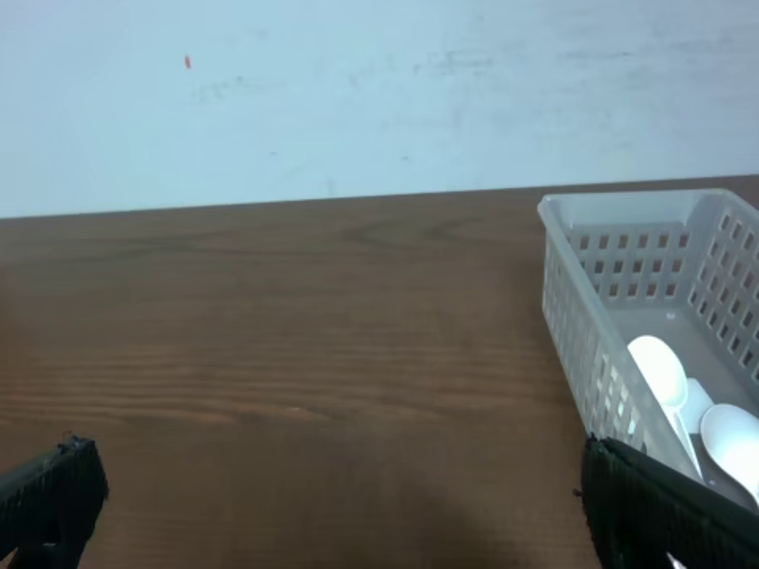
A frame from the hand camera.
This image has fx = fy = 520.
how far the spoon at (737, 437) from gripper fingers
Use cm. Close to 27.8 centimeters.
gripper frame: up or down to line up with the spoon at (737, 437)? To aim directly at the spoon at (737, 437), the end effector must shift, in its own frame, down.
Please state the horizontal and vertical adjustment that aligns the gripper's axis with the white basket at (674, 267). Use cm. Shift 24.6 centimeters to the right and 8.0 centimeters down.
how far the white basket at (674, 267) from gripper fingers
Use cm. Close to 37.4 centimeters.
